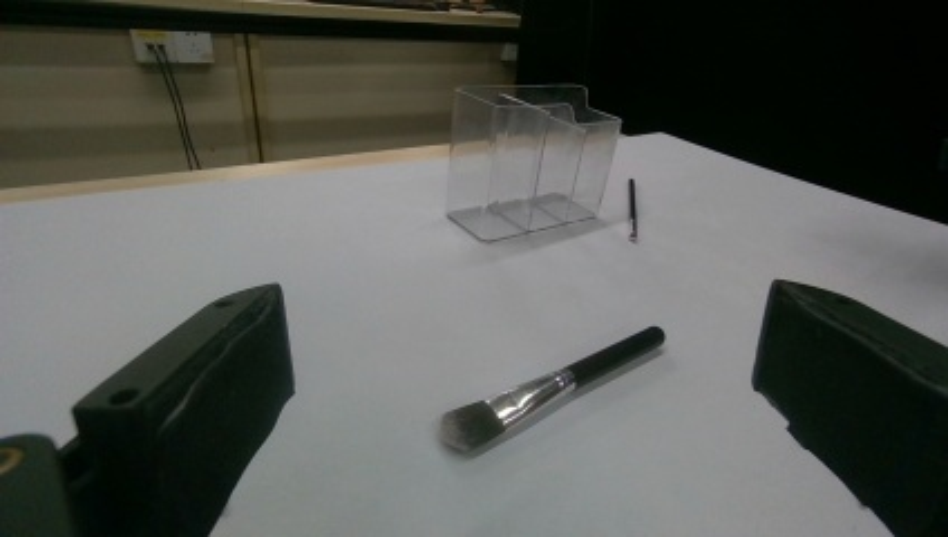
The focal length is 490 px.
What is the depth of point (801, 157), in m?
0.910
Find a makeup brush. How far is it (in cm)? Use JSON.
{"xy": [493, 417], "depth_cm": 20.8}
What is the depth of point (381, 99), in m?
1.601
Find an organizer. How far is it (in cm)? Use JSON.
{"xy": [531, 139], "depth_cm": 33.7}
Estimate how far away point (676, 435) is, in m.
0.220
